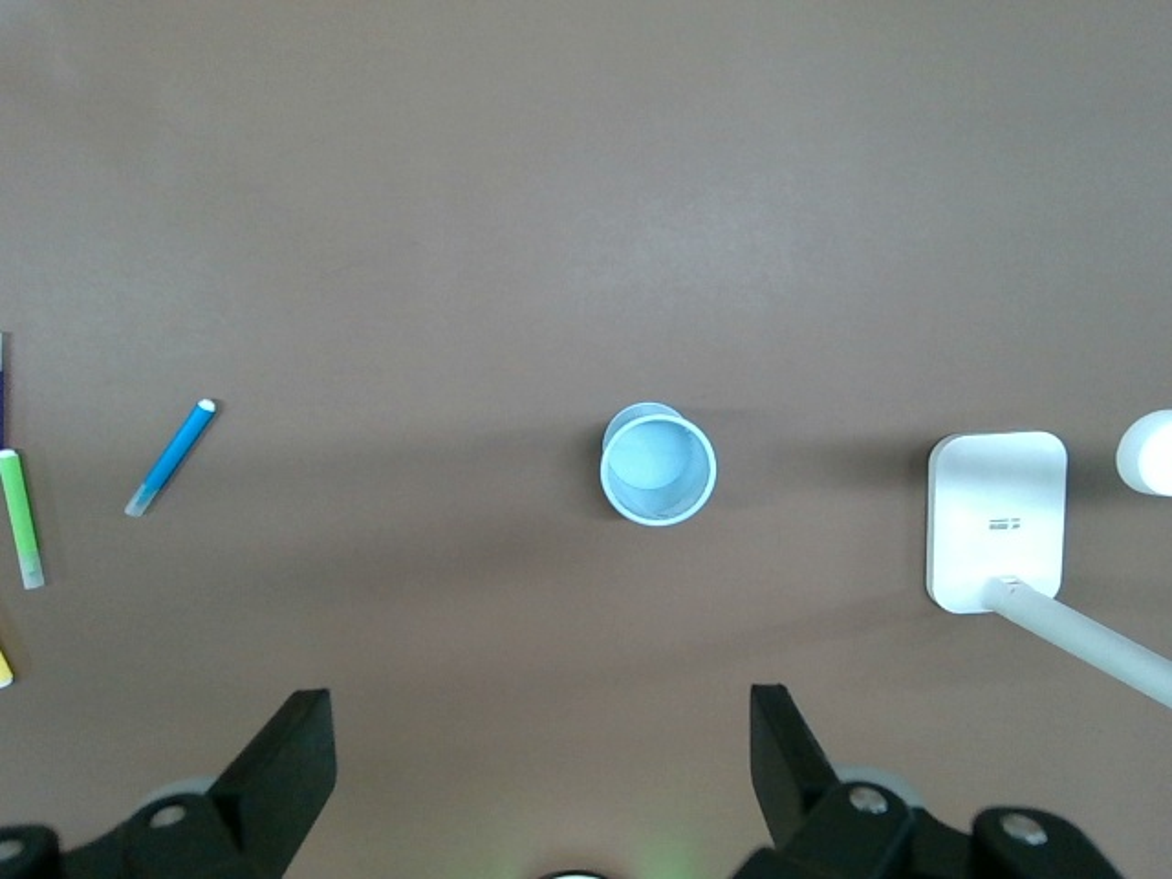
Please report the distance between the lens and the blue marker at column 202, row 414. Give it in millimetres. Approx. 634 millimeters
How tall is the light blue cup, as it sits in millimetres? Approx. 100 millimeters
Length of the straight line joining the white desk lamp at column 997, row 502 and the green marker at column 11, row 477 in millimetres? Approx. 902 millimeters
